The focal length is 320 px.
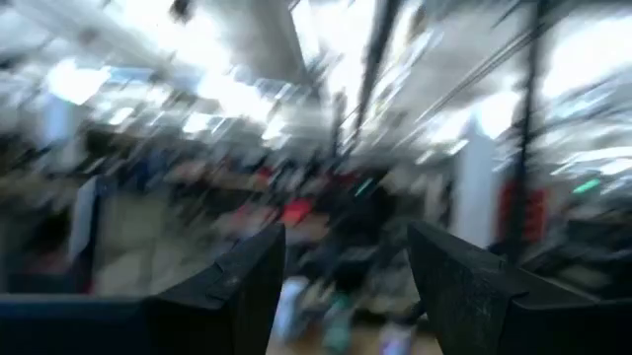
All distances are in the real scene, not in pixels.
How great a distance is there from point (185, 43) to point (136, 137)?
3.944ft

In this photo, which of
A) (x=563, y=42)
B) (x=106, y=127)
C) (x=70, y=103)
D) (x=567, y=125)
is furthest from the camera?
(x=106, y=127)

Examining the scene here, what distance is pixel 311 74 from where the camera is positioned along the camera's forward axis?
3034mm

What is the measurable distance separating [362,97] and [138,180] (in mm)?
2479

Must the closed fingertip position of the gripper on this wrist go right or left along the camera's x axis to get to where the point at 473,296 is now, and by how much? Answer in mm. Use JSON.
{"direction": "right", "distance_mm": 24}

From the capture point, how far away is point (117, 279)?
2.847 meters

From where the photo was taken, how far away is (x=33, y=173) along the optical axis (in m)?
2.798

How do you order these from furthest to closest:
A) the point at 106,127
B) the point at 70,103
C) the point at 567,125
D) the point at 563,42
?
the point at 106,127 → the point at 70,103 → the point at 567,125 → the point at 563,42

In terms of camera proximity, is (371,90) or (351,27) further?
(371,90)

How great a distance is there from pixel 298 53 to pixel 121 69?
5.749 feet

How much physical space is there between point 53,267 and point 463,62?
135.05 inches

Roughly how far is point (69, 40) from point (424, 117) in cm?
335.8

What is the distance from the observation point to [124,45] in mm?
2813

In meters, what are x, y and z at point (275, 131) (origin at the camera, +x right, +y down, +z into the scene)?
(-0.470, -0.527, 3.485)

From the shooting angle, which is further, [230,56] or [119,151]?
[119,151]

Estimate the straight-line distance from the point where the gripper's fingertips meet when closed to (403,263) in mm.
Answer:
513

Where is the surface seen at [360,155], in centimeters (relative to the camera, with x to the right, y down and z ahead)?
(44.8, -26.0, 336.5)

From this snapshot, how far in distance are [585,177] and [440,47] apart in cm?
159.4

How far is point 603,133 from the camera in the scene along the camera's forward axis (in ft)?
8.628

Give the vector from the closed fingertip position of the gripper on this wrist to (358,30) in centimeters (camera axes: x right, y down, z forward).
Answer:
(32.1, -124.1, 248.1)

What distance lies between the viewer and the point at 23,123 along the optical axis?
2.811m

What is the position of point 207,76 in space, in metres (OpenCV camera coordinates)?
(-1.081, -1.017, 3.121)

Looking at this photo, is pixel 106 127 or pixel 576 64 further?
pixel 106 127

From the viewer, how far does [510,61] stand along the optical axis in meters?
2.709

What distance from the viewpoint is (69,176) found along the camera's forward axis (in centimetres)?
299.5

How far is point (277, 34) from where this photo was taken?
266.1cm

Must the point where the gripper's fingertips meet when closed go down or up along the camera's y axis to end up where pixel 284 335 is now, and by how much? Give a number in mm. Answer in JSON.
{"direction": "down", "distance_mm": 280}
